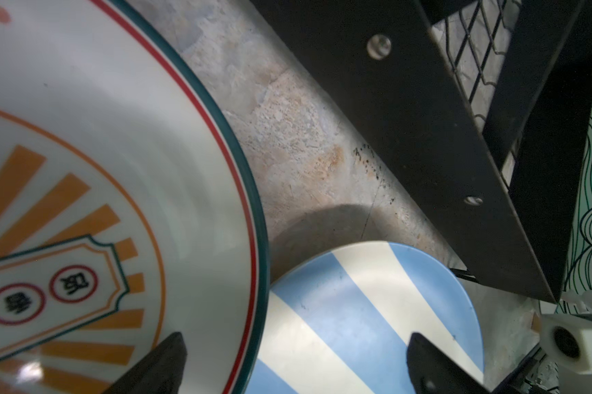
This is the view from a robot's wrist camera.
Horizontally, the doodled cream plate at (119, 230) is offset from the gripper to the left.
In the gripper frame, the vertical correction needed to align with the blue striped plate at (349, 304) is 3.5 centimetres down.
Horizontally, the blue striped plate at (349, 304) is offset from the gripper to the right.
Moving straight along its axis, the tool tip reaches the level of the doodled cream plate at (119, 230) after 1.5 centimetres.
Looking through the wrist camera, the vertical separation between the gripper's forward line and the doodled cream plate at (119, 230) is 4.2 centimetres up.
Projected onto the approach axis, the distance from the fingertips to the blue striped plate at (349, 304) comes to 5.1 centimetres.
